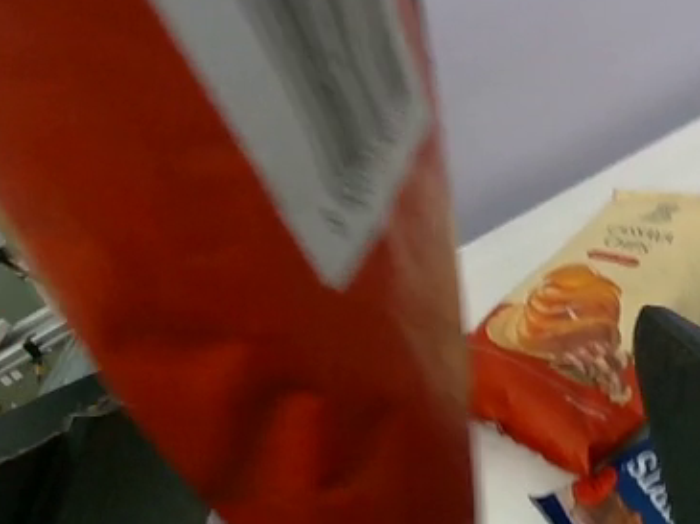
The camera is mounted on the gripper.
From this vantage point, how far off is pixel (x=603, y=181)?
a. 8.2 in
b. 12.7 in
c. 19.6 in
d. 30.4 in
d.
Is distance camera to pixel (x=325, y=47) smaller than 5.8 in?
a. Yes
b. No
a.
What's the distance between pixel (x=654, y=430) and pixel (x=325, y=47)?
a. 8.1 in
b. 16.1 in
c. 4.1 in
c.
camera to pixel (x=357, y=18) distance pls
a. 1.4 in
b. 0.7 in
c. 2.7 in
c.
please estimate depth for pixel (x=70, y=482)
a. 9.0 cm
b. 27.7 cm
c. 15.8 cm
a.
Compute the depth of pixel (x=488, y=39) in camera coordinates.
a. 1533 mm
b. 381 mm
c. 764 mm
c.
